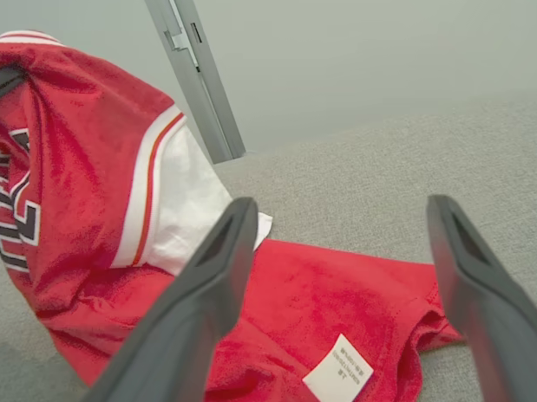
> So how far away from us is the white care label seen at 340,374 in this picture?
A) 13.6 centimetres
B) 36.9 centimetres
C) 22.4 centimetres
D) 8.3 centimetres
C) 22.4 centimetres
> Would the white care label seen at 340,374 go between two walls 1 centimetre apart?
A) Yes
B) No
B) No
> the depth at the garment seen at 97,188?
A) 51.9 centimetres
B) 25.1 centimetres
B) 25.1 centimetres
